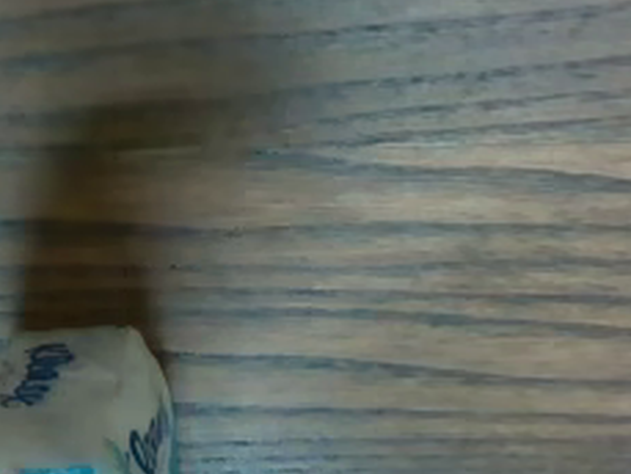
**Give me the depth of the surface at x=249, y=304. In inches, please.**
Looks like 6.1 in.

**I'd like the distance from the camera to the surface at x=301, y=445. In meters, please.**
Around 0.162 m.

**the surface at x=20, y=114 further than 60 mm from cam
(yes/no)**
yes

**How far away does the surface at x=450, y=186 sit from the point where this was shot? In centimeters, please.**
Looks like 15.5 cm.

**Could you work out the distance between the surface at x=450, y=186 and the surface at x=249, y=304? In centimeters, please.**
About 3.9 cm, straight-line.

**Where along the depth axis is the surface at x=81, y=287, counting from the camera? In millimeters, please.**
It's roughly 149 mm from the lens.

